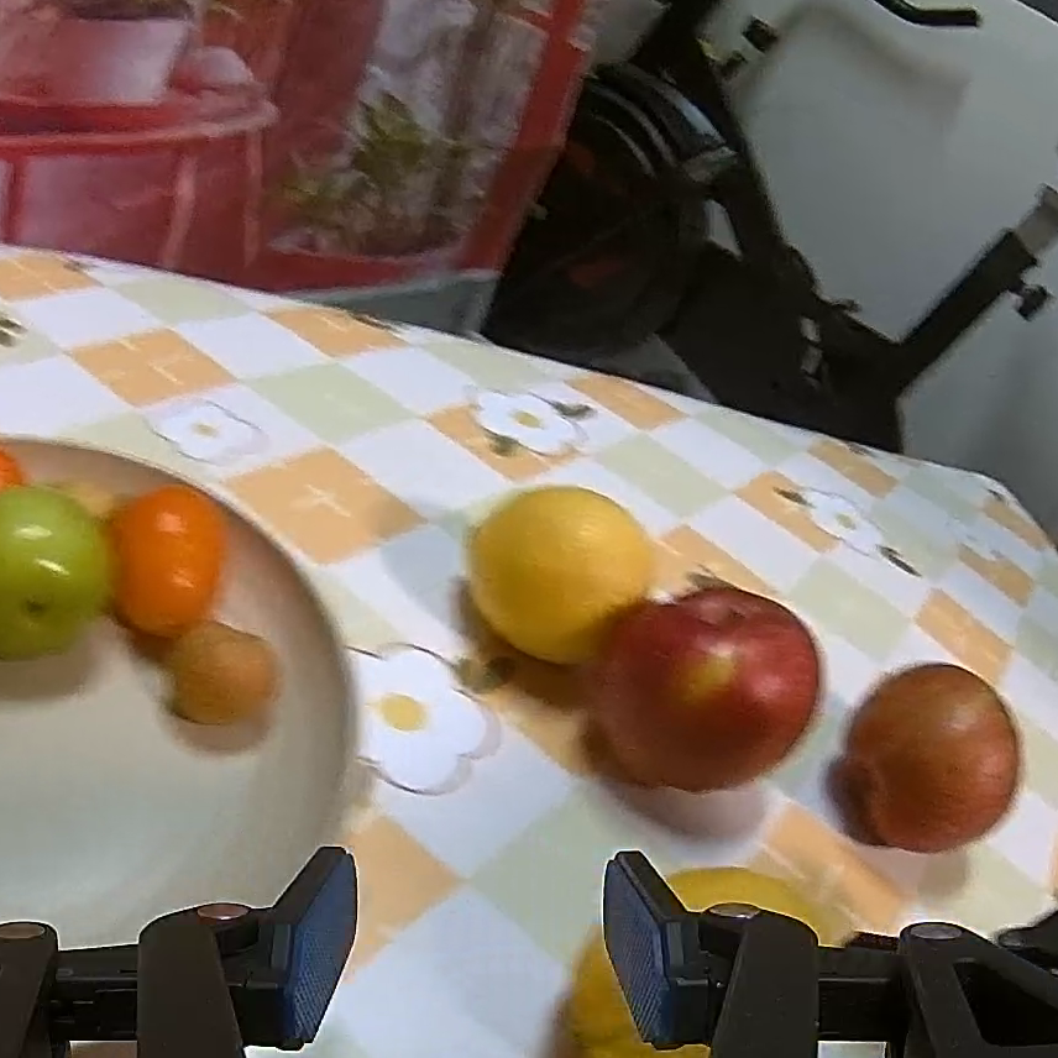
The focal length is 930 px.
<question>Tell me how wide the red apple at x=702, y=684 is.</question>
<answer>about 6.9 centimetres</answer>
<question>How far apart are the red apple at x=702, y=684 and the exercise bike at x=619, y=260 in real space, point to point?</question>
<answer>about 122.5 centimetres</answer>
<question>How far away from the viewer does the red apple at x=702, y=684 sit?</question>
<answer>about 24.6 centimetres</answer>
